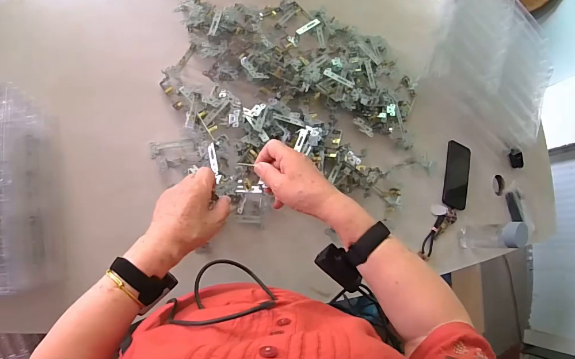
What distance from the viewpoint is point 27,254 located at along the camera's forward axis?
17.30 inches

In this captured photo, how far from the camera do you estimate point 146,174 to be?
2.102 ft

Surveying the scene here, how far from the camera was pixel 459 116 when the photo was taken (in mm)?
838

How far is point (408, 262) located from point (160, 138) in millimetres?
501

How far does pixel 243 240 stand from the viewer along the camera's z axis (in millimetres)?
673

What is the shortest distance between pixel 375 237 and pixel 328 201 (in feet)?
0.247

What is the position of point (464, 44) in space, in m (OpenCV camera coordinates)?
(0.450, -0.330, 0.756)

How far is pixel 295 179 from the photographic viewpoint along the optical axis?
0.460m

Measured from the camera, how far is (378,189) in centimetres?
78.6

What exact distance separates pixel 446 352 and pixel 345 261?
182 mm

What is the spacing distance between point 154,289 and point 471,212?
2.593ft

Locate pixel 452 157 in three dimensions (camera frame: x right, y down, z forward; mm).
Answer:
(432, -60, 852)

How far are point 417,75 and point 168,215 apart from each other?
718mm

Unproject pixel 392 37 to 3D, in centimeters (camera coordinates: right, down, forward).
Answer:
(28.7, -36.6, 85.0)

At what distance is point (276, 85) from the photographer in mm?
733

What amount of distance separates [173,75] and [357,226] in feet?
1.611

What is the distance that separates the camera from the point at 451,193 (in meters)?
0.838

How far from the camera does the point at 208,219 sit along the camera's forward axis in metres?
0.425
